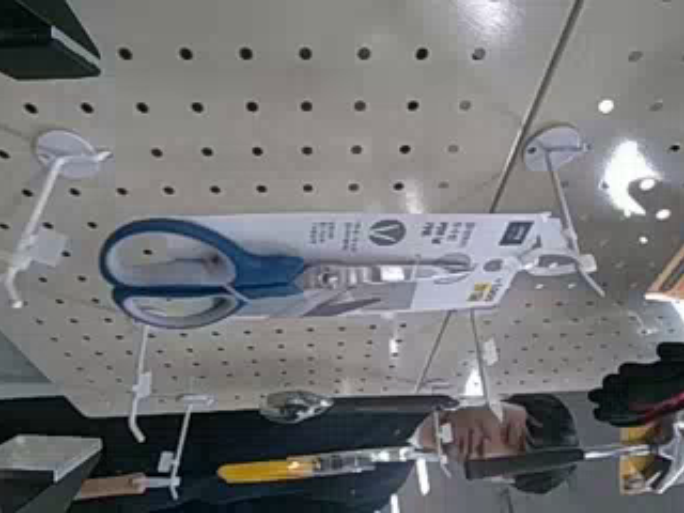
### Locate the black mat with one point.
No black mat visible

